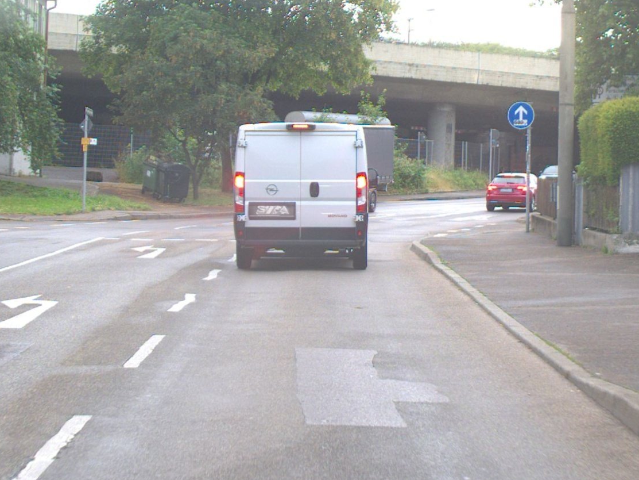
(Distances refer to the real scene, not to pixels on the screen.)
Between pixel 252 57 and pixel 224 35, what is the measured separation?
4.24ft

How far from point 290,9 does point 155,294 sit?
176 feet

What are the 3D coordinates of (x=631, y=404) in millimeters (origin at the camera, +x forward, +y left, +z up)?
(12305, -1950, -1017)

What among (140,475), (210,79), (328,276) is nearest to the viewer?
(140,475)

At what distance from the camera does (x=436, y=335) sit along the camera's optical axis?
60.8ft

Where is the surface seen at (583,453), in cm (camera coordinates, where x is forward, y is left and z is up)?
(1090, -146, -117)

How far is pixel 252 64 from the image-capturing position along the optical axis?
70.9m

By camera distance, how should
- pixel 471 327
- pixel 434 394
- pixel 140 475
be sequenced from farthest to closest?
1. pixel 471 327
2. pixel 434 394
3. pixel 140 475

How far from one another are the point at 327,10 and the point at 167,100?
8.03 meters

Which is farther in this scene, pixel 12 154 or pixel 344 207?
pixel 12 154

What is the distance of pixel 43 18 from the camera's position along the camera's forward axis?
2927 inches

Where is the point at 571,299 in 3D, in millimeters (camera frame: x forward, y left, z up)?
(23269, -2976, -692)

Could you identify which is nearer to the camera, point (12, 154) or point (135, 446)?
point (135, 446)

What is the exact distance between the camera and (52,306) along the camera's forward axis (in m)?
21.3

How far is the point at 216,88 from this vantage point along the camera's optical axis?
7290cm

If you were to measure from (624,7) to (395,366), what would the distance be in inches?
1835

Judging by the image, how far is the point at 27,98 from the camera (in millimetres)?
62824

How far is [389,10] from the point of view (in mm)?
77750

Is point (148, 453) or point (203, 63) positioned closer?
point (148, 453)

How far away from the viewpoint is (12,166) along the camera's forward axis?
234ft

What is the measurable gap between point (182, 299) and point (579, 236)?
49.1 feet

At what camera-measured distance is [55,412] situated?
12291mm

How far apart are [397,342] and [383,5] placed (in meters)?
60.6
